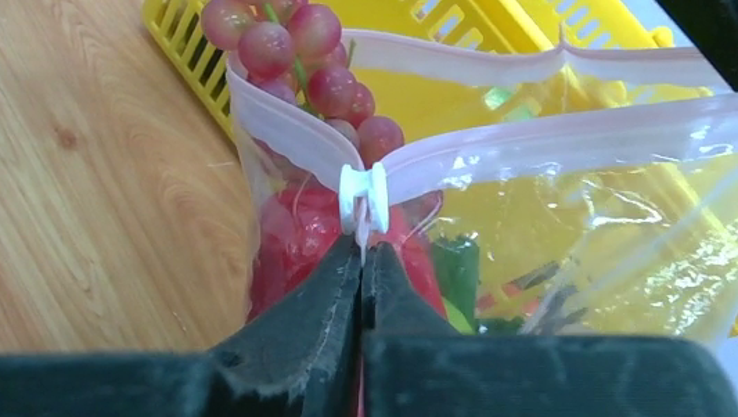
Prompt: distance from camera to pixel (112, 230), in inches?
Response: 13.8 in

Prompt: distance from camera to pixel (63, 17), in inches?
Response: 16.2 in

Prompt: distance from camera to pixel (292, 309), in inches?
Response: 3.9 in

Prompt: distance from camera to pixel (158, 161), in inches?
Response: 15.6 in

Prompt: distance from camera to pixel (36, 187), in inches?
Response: 13.1 in

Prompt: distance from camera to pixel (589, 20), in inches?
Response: 20.8 in

